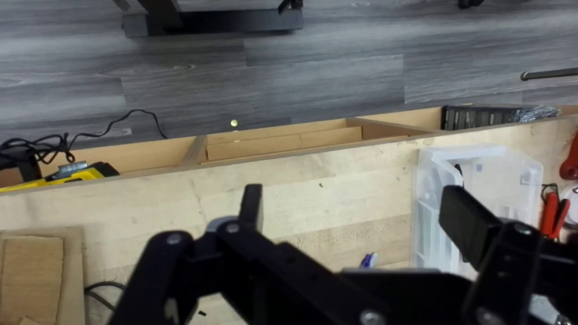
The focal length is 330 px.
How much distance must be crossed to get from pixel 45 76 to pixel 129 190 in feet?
3.744

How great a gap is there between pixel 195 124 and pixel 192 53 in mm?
298

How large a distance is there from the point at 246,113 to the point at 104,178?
3.293ft

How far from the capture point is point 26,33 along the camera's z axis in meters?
1.263

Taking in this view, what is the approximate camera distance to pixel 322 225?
57.6cm

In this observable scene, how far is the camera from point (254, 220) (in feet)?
0.410

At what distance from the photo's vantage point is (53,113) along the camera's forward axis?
1333 millimetres

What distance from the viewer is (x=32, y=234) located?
47.7 cm

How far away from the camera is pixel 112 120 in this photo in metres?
1.379

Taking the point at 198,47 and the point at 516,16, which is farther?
the point at 516,16

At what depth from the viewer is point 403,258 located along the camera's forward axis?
0.621m

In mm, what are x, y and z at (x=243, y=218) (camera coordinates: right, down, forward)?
(-17, 21, 125)

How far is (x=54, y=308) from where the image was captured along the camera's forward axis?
484 mm

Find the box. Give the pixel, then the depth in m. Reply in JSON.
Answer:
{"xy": [435, 155], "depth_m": 0.525}

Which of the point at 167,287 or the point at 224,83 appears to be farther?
the point at 224,83

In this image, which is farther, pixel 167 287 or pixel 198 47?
pixel 198 47

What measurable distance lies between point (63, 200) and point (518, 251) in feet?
1.834

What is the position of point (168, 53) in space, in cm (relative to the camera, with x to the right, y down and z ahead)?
(-50.2, -45.8, 137.4)
